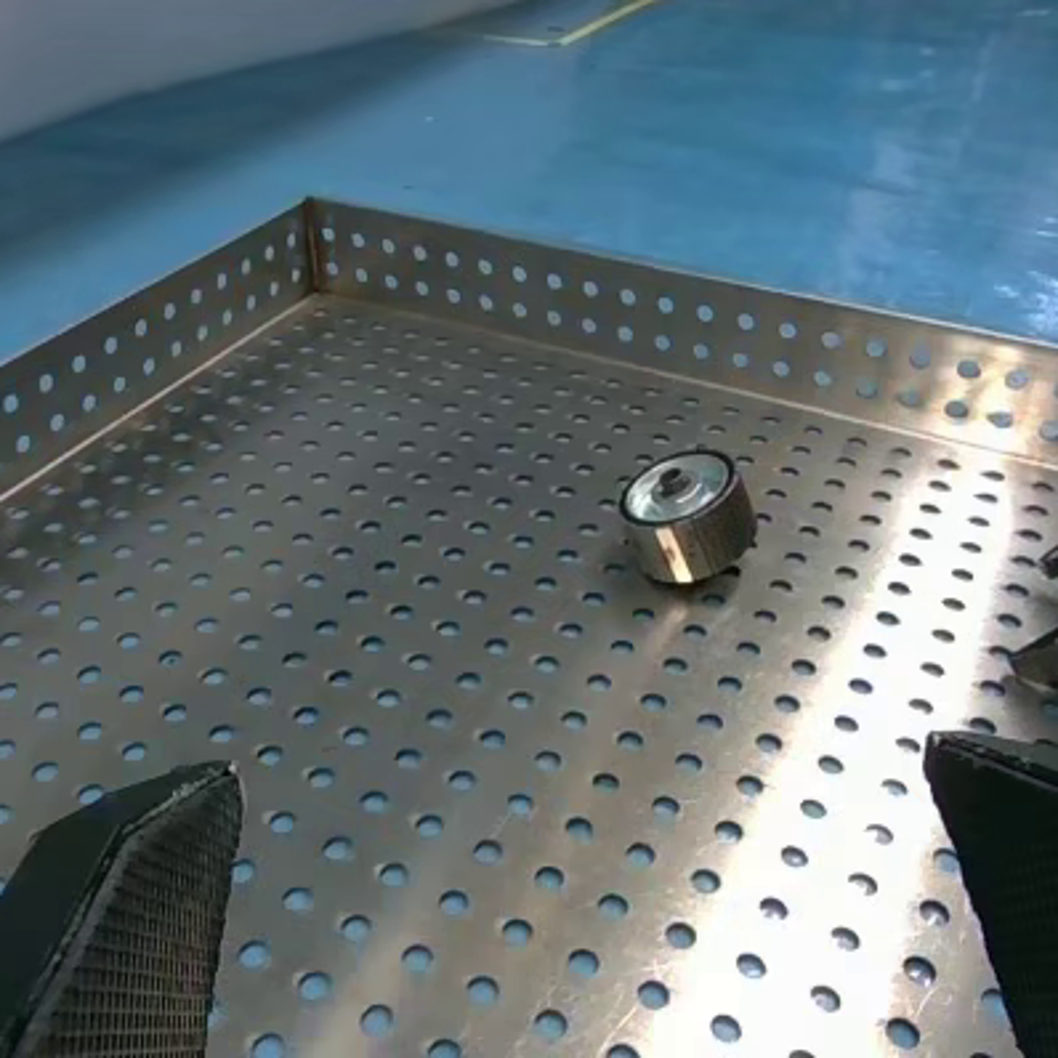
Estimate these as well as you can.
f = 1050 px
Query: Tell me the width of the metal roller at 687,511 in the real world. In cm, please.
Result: About 3.4 cm.
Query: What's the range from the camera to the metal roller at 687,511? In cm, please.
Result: 28.4 cm, roughly.
